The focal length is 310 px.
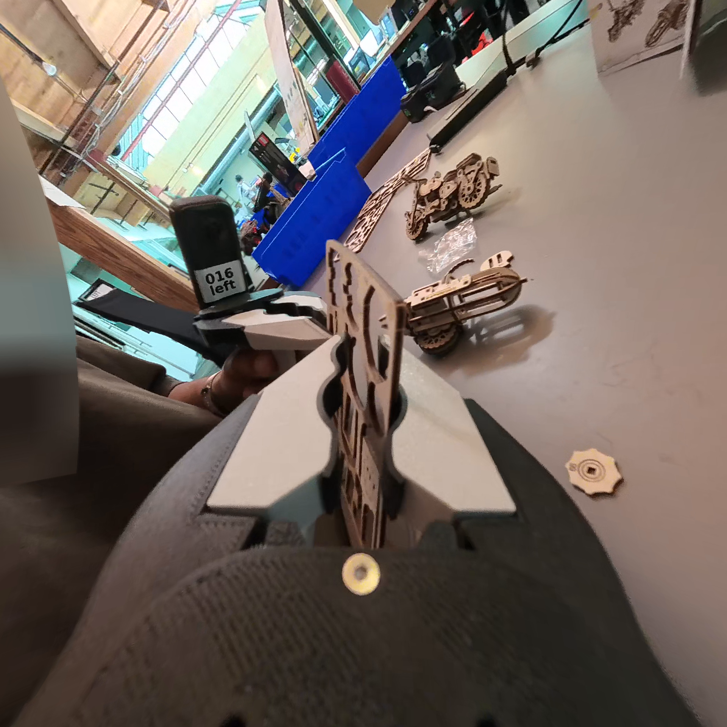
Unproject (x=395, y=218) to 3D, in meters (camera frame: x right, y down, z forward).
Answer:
(0.053, -0.238, 0.499)

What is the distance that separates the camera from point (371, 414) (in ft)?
0.391

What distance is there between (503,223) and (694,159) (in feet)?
0.406

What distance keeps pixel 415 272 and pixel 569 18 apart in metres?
0.419

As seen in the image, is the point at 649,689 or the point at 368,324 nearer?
the point at 649,689

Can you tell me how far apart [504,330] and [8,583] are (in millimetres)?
328

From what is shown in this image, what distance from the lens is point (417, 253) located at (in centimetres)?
38.1

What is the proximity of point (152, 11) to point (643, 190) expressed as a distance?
670.7 centimetres

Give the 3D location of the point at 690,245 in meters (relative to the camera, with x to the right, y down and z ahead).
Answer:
(0.176, -0.063, 0.164)

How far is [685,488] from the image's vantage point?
118mm

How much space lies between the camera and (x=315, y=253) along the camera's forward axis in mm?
663

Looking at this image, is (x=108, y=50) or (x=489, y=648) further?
(x=108, y=50)

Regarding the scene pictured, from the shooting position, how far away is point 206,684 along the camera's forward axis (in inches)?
1.55

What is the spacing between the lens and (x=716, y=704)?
0.091 metres

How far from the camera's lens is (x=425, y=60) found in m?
0.669

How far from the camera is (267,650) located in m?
0.042

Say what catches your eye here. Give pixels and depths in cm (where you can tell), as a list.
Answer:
- blue bin (334, 212): 64.8 cm
- clear plastic bag (452, 244)
- finished wooden motorcycle (448, 193): 33.3 cm
- wooden gear disc (594, 472): 14.0 cm

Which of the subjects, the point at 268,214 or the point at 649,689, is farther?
the point at 268,214
